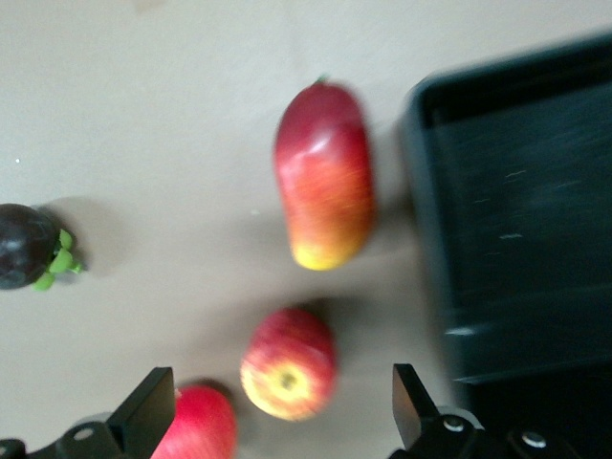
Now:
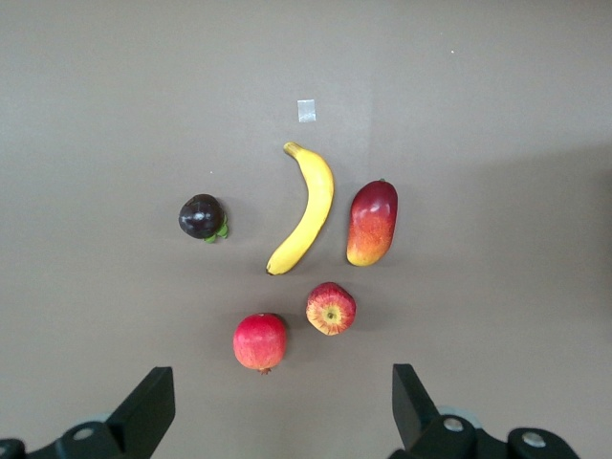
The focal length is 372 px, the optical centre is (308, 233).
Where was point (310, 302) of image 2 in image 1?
[243, 365]
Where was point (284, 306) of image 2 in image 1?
[221, 362]
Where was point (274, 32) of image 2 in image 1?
out of view
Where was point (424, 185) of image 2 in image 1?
[420, 75]
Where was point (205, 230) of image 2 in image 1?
[18, 272]
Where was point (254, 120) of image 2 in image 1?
[55, 36]
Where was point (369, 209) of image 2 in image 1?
[308, 151]
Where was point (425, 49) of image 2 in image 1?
out of view
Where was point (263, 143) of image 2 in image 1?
[88, 80]
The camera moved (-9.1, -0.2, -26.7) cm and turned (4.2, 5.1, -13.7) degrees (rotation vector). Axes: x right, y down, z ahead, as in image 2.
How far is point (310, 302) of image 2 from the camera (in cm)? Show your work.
Match in image 1: (243, 365)
Lens distortion: small
With the camera's turn undone = (243, 365) rotated by (-4.2, -5.1, 13.7) degrees = (172, 375)
Parallax in x = 172 − 310 = -138 px
Pixels from centre = 172 − 308 = -136 px
Depth = (focal length × move right − pixels from centre × move ahead) / parallax = (372 × (-9.1) − (-136) × (-26.7)) / (-138) = (-3385.2 − 3631.2) / (-138) = -7016.4 / (-138) = 50.8 cm
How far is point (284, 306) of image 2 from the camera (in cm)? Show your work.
Match in image 1: (221, 362)
Lens distortion: small
With the camera's turn undone = (221, 362) rotated by (-4.2, -5.1, 13.7) degrees = (149, 367)
Parallax in x = 149 − 284 = -135 px
Pixels from centre = 149 − 308 = -159 px
Depth = (focal length × move right − pixels from centre × move ahead) / parallax = (372 × (-9.1) − (-159) × (-26.7)) / (-135) = (-3385.2 − 4245.3) / (-135) = -7630.5 / (-135) = 56.5 cm
